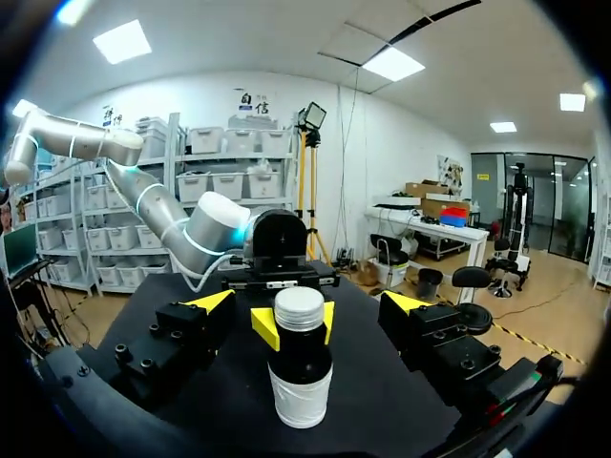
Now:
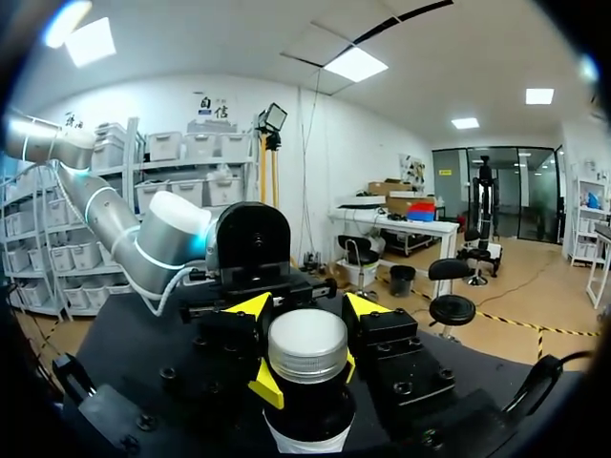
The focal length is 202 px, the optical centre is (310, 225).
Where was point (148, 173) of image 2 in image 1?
[189, 164]
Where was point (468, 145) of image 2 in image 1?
[506, 150]
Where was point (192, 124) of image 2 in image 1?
[233, 119]
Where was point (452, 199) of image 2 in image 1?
[488, 205]
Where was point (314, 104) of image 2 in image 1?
[354, 102]
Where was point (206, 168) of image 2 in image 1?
[247, 162]
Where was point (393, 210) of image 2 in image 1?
[427, 212]
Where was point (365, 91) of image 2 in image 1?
[403, 90]
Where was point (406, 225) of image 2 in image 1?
[437, 229]
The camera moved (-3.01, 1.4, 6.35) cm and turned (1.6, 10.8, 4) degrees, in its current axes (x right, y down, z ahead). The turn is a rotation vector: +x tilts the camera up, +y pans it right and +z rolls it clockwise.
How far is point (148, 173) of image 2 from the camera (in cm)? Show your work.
Same point in image 1: (189, 164)
Lens distortion: too large to triangulate
Estimated depth ≈ 144.8 cm
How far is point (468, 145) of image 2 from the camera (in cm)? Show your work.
Same point in image 1: (506, 150)
Lens distortion: too large to triangulate
Estimated depth ≈ 372.5 cm
